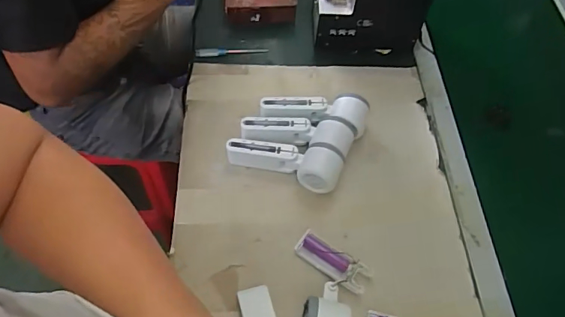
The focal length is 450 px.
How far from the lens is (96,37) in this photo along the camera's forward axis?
2.155ft

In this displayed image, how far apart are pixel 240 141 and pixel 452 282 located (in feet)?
1.15

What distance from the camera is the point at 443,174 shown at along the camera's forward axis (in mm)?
691

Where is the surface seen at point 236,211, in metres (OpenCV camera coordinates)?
(-0.065, 0.075, 0.640)

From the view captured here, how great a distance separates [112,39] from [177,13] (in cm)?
51.3

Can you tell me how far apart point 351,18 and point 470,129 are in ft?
0.96

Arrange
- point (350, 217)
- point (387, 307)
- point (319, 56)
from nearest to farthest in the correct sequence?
point (387, 307)
point (350, 217)
point (319, 56)

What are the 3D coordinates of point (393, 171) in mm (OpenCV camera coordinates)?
(171, 21, 696)

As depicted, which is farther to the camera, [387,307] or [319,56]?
[319,56]

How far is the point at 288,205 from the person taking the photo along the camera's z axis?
0.65 meters

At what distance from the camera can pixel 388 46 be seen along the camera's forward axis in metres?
0.81

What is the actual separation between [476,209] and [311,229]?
0.25m

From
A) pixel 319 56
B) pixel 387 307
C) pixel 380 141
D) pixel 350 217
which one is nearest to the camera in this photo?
pixel 387 307

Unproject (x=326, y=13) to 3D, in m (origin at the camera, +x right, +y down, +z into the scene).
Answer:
(0.075, -0.245, 0.765)

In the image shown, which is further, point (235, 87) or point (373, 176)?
point (235, 87)

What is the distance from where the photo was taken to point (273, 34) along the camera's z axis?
85.6cm

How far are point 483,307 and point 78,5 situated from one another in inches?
29.64

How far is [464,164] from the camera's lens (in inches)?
27.60

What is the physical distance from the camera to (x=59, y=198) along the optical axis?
0.996ft

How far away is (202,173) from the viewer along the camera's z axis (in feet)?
2.17

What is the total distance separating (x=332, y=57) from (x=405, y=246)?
0.38m

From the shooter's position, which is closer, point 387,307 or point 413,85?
point 387,307

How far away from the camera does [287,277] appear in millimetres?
587
